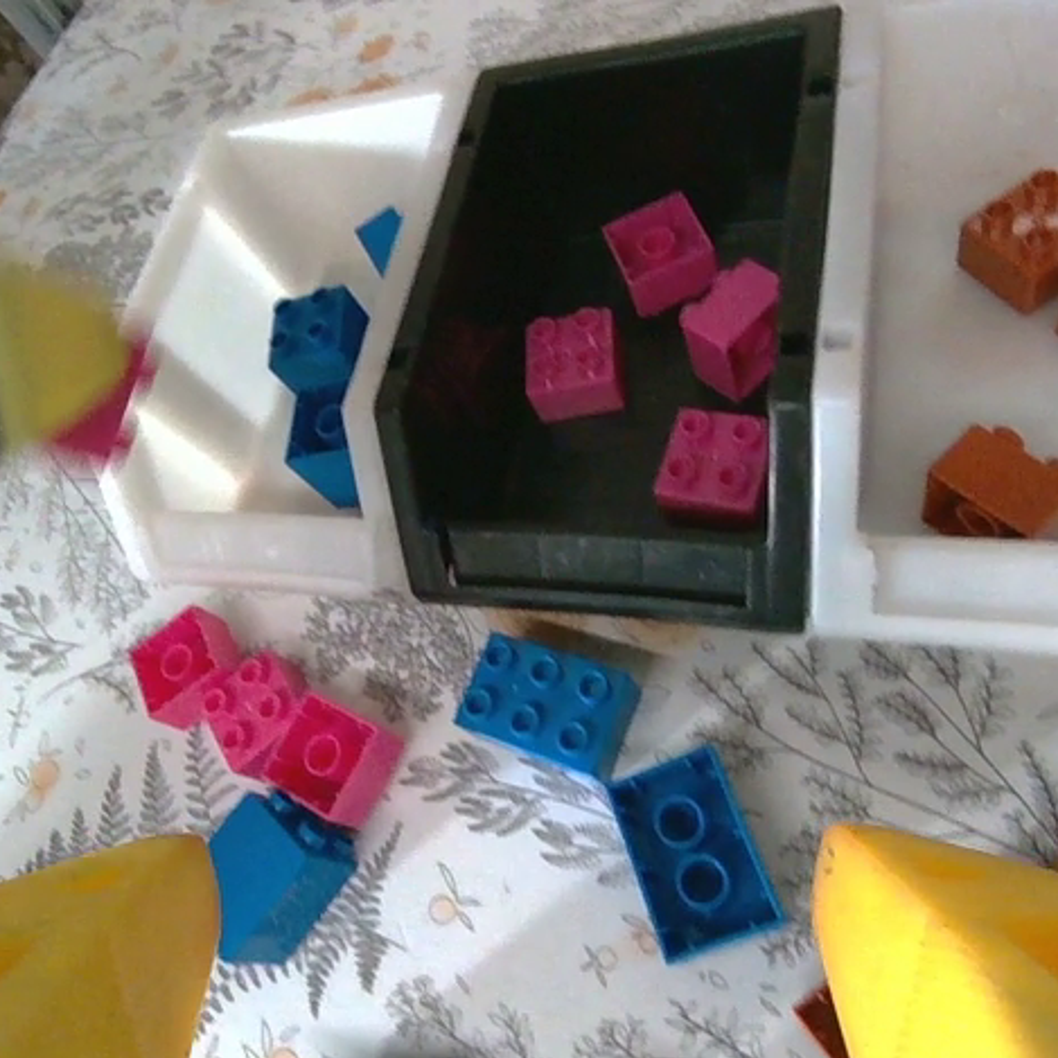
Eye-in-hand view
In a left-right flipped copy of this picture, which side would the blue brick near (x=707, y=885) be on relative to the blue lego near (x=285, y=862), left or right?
left
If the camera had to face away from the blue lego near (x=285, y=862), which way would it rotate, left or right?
right
